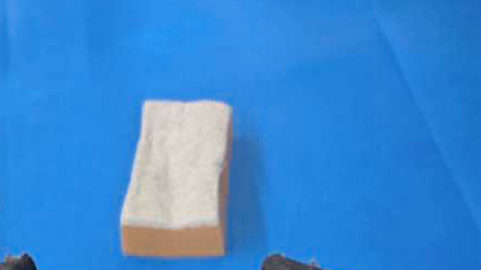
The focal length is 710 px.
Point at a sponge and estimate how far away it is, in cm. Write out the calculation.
Pixel: (176, 176)
Endpoints: (131, 176), (229, 182)
Span in pixels = √((229 − 131)² + (182 − 176)²) = 98 px
True span ≈ 5.8 cm
Depth = focal length × true span / span in pixels = 710 × 5.8 / 98 = 42.0 cm
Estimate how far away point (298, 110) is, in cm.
47.1
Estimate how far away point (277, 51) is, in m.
0.51
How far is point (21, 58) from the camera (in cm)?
54.5
